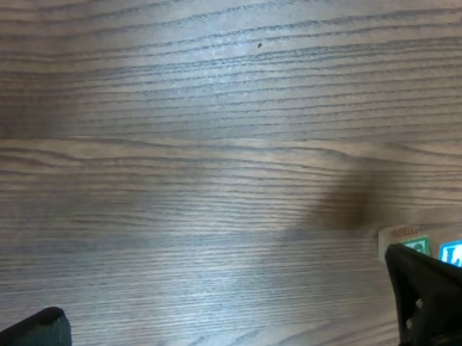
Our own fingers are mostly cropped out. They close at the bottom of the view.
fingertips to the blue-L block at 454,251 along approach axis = 8 in.
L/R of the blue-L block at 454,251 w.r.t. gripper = Right.
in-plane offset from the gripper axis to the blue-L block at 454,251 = 6 in to the right / 5 in down.
